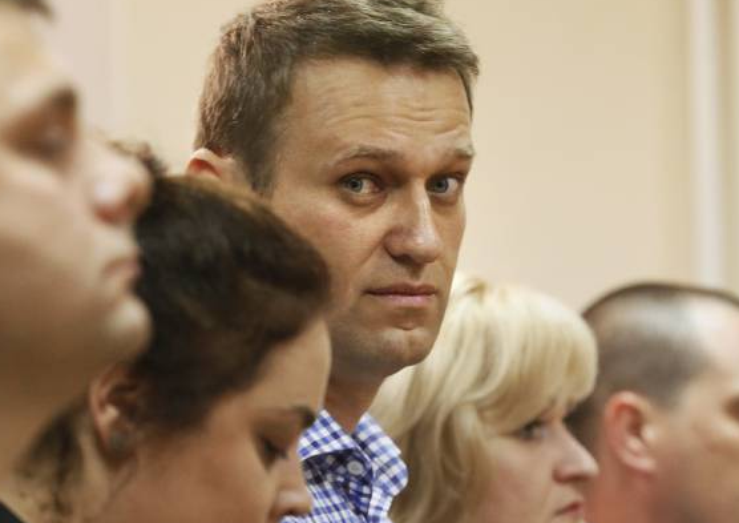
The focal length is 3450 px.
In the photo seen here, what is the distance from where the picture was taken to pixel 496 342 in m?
5.40

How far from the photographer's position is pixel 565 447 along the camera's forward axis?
5516mm

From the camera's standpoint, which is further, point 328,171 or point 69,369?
point 328,171

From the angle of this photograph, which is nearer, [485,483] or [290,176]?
[290,176]

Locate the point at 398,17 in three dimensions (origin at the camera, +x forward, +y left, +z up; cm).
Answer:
(441, -4, 31)

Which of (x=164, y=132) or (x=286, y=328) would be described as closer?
(x=286, y=328)

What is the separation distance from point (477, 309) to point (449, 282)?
1140 millimetres

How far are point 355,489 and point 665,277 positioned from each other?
5.09m

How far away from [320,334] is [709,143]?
20.5 feet

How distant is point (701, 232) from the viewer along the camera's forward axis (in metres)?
9.36

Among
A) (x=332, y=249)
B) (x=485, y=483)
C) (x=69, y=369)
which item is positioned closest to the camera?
(x=69, y=369)

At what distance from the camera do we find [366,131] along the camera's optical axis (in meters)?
4.26

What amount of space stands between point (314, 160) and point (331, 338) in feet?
0.86

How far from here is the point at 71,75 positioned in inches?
88.2

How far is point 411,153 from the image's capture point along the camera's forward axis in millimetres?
4259

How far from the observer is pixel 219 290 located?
2.96 m

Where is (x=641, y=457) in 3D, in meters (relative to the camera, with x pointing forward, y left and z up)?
(6.20, -0.49, -0.35)

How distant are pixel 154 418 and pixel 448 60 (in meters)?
1.60

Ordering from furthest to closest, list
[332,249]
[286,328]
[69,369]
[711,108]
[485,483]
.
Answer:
[711,108], [485,483], [332,249], [286,328], [69,369]

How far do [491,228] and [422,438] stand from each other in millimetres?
3436

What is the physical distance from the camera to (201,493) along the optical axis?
3020mm

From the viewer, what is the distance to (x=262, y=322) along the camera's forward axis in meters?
3.02

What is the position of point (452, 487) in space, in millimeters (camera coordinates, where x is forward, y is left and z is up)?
(5401, -130, -354)
